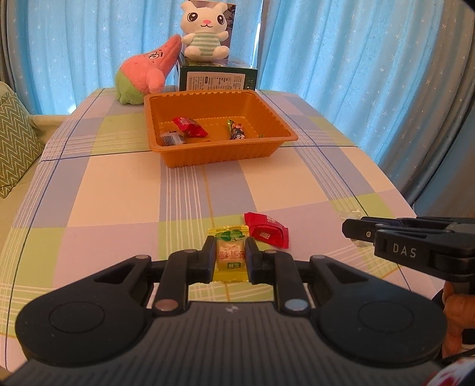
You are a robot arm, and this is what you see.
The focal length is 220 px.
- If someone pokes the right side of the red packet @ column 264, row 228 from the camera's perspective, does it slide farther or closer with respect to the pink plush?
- closer
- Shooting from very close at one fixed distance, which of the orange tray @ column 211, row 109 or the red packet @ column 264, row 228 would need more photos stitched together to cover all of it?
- the orange tray
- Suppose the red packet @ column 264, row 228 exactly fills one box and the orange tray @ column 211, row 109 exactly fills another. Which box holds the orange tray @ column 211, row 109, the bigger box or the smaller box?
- the bigger box
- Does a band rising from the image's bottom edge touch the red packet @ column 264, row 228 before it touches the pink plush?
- yes
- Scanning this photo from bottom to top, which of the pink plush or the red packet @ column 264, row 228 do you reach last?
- the pink plush
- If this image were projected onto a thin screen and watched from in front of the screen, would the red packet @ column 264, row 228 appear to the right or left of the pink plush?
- right
